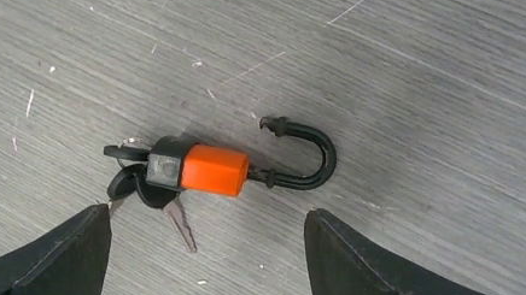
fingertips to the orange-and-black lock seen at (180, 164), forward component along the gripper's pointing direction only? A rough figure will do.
Close to 2 in.

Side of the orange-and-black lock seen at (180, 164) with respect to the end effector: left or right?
Hmm, left.

